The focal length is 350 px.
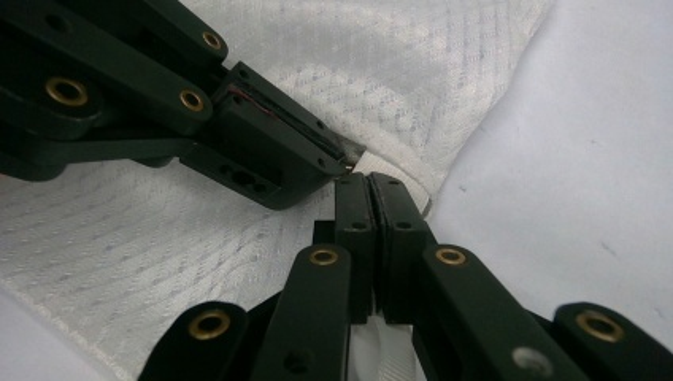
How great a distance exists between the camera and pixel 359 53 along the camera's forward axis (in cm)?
12.3

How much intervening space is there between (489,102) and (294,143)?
77 mm

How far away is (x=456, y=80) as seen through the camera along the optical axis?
0.119 m

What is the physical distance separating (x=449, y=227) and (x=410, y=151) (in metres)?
0.028

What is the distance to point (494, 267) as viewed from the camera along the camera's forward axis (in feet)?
0.351

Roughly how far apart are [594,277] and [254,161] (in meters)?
0.107

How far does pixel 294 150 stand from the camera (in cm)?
8.7

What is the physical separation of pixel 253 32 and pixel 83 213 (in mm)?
88

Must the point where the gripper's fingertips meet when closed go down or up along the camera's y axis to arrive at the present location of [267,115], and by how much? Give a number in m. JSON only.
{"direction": "up", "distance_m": 0.025}

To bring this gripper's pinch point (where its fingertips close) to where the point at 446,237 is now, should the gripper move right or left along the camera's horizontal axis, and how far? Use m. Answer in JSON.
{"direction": "right", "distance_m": 0.027}

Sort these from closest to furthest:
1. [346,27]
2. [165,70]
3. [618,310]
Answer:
1. [165,70]
2. [618,310]
3. [346,27]

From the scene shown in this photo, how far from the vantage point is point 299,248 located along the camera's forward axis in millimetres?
100

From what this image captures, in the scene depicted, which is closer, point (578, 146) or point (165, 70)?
point (165, 70)

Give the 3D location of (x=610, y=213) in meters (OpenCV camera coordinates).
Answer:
(0.091, 0.008, 0.113)

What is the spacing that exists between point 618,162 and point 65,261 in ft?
0.625

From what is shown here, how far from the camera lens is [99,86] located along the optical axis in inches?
2.37

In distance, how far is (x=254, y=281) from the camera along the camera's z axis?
98 mm

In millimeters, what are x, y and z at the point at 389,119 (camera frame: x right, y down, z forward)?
(18, -24, 118)

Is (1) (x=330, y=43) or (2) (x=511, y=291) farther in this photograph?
(1) (x=330, y=43)

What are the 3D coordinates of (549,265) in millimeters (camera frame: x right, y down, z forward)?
(67, 24, 107)

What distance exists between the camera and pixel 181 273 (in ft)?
0.357

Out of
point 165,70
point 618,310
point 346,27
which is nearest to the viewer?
point 165,70

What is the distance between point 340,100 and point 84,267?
0.328ft

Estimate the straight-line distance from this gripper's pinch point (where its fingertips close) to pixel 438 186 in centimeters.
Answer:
2.8

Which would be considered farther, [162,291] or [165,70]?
[162,291]

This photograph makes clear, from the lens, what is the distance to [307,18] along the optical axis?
0.409 ft

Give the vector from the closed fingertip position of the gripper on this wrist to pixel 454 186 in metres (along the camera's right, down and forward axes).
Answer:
(0.032, -0.008, 0.006)
